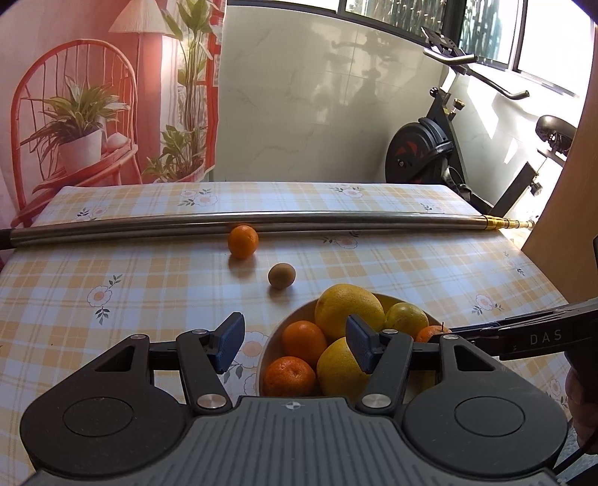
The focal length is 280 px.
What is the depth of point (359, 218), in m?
0.39
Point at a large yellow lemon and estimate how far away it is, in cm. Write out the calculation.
Position in the image: (341, 301)
Edge pixels: (314, 316), (380, 303)
Apparent span = sqrt((380 - 314)**2 + (316 - 303)**2) = 67 px
Real span ~ 5.7 cm
Distance = focal length * real span / apparent span = 280 * 5.7 / 67 = 23.8 cm
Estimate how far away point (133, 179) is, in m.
0.73
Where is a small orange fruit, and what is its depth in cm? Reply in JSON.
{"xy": [289, 377], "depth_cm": 18.2}
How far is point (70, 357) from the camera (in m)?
0.18
